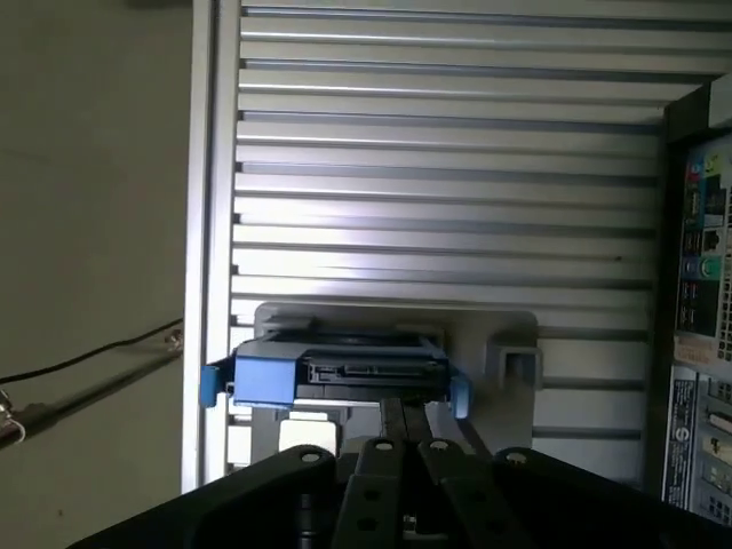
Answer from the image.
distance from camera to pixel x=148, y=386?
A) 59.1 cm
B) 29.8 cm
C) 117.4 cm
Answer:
C)
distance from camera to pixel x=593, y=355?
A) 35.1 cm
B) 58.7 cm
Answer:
A)
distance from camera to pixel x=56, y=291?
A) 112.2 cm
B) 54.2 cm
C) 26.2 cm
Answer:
A)
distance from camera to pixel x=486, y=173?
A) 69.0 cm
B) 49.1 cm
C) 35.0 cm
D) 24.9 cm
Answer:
C)
